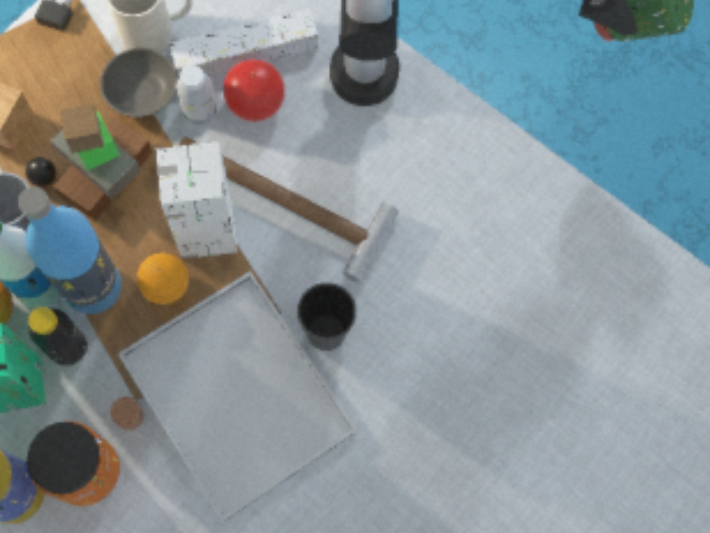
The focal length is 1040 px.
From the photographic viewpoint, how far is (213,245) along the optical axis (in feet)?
4.380

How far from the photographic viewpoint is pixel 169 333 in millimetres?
1333

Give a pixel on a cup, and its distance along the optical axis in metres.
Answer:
(326, 314), 1.349 metres

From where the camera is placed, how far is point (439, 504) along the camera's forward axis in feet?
4.210

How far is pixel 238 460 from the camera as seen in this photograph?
128.6cm

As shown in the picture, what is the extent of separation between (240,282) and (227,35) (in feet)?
1.149

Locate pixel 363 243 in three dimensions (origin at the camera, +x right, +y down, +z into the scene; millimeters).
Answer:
(10, -30, 1357)

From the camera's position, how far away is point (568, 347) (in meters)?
1.351

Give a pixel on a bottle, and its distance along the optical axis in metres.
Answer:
(56,335), 1.221 metres

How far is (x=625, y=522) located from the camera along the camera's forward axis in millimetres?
1285

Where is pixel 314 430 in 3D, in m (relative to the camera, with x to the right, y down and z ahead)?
(-0.051, 0.205, 1.301)

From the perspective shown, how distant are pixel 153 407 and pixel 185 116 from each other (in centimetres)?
40.3

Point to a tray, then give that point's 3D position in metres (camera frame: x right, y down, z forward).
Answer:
(238,395), at (-0.147, 0.163, 1.311)

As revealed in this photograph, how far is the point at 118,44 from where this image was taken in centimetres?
146.5

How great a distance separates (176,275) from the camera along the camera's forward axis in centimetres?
130.3
